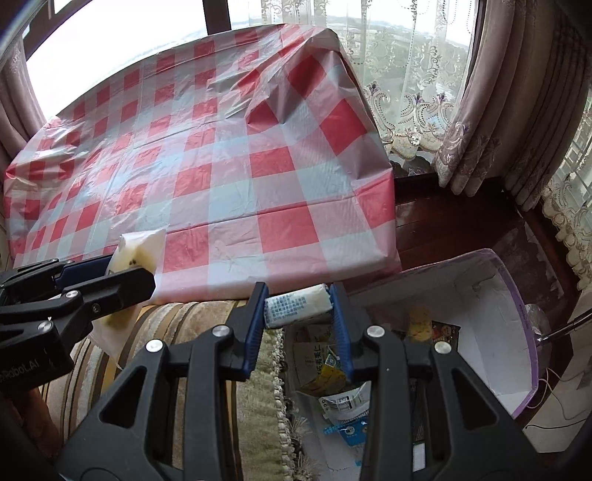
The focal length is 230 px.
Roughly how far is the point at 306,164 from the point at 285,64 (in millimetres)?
176

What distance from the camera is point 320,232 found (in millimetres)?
230

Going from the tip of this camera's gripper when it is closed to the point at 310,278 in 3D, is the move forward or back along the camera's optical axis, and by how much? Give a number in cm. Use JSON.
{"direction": "forward", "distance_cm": 7.5}

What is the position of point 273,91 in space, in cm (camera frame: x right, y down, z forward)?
(-4.2, -22.4, 31.8)

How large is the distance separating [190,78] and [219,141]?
272 millimetres

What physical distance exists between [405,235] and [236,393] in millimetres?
999

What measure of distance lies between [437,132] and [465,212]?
0.47 metres

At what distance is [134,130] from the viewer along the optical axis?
1.287 ft

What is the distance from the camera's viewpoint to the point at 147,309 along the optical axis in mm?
162

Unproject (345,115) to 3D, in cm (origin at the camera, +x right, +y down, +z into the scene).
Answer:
(5.6, -14.2, 25.4)

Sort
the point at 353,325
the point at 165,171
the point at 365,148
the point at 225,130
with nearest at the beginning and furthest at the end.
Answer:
1. the point at 353,325
2. the point at 365,148
3. the point at 165,171
4. the point at 225,130

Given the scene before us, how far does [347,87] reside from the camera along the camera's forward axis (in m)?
0.25

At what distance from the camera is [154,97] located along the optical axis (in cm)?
40.9

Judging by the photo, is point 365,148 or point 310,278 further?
point 365,148

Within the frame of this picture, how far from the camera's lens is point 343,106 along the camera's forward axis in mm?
251

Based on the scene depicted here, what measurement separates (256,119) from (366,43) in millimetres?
610

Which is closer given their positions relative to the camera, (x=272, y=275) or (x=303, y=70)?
(x=272, y=275)

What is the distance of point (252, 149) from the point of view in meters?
0.32

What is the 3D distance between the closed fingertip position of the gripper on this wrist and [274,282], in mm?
76

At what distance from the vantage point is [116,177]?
314mm

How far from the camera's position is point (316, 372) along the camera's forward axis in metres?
0.23

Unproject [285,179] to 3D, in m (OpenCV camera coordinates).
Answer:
(-0.018, -0.062, 0.275)

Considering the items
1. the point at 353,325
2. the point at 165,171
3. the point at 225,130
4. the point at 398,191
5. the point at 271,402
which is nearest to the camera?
the point at 353,325

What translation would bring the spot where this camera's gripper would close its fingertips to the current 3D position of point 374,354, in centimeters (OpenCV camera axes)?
(2.6, 0.8, -5.9)

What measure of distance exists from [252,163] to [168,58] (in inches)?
18.74

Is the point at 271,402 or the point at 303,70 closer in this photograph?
the point at 271,402

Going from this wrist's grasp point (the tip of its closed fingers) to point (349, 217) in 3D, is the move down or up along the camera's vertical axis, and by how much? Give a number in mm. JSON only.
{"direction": "up", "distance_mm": 50}
